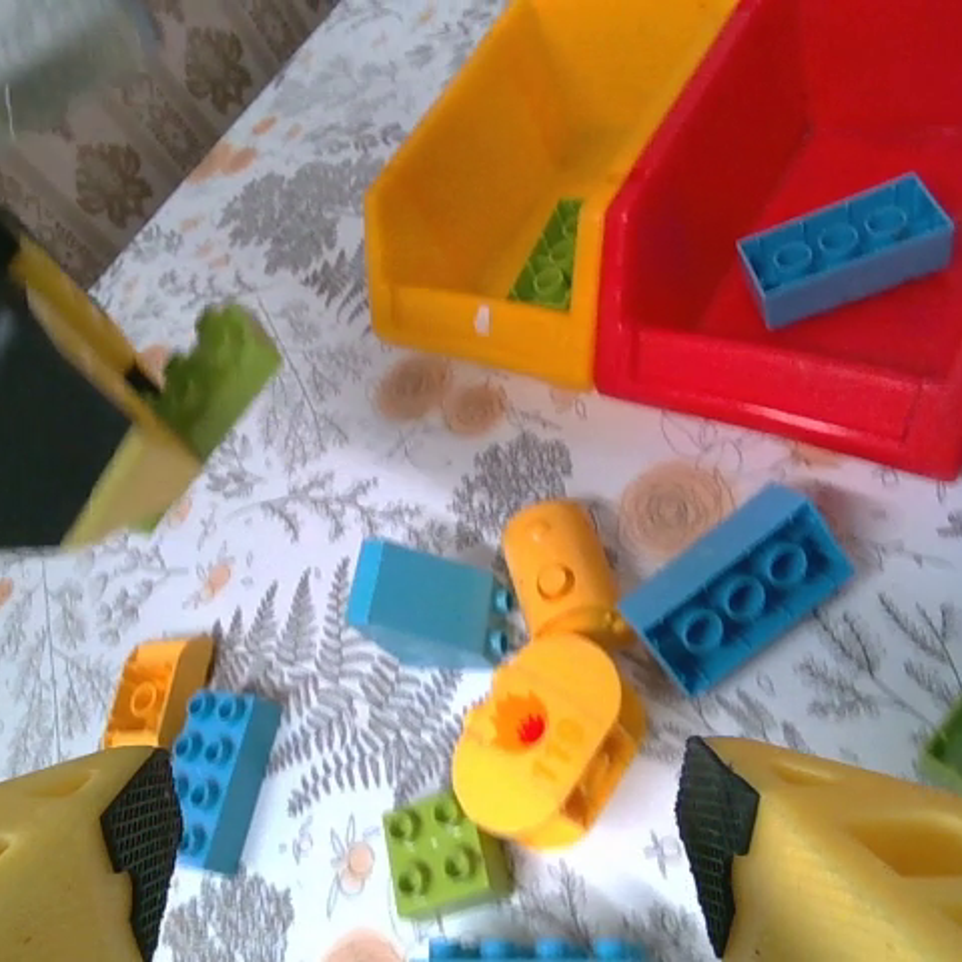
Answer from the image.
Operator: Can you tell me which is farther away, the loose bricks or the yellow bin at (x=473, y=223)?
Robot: yellow bin
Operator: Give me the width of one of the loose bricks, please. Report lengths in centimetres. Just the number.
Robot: 3.9
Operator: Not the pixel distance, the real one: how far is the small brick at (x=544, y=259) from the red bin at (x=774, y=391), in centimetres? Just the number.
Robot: 14.3
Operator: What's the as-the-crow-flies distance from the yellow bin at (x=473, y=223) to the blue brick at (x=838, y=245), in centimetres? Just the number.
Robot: 16.6
